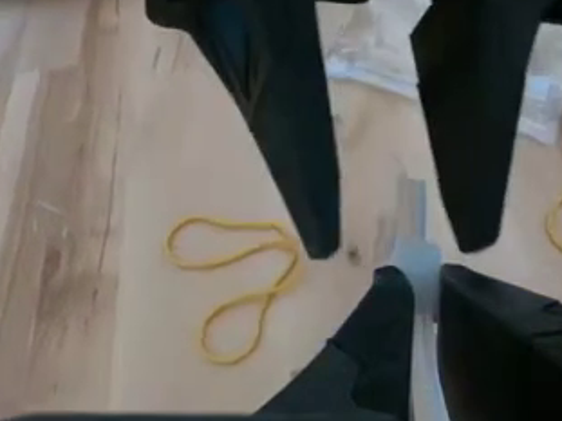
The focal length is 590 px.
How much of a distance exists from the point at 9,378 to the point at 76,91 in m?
0.190

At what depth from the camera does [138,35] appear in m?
0.431

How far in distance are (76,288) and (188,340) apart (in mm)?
73

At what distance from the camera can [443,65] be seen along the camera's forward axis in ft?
0.449

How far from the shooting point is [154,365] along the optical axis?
1.008ft

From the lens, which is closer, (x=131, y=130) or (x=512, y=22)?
(x=512, y=22)

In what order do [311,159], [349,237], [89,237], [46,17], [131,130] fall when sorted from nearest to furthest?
[311,159], [349,237], [89,237], [131,130], [46,17]

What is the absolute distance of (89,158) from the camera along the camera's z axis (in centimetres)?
38.1

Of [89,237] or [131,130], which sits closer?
[89,237]

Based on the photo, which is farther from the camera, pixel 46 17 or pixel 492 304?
pixel 46 17

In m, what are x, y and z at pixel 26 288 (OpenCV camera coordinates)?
(-0.137, 0.042, 0.342)

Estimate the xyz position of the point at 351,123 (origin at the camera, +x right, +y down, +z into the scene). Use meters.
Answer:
(0.045, -0.055, 0.363)

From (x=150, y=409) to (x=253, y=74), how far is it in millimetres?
219

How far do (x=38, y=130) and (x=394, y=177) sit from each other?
0.232 m

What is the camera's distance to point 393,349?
0.072 metres

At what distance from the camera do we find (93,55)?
1.404 ft

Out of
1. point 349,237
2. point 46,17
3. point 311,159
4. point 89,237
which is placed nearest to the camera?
point 311,159

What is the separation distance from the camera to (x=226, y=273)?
326mm

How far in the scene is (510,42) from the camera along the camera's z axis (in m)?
0.119

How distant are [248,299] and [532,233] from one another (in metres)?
0.158

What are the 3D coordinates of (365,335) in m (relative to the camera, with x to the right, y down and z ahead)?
(0.011, 0.016, 0.077)

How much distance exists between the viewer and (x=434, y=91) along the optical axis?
0.142m

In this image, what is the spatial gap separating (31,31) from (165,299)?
0.249 meters
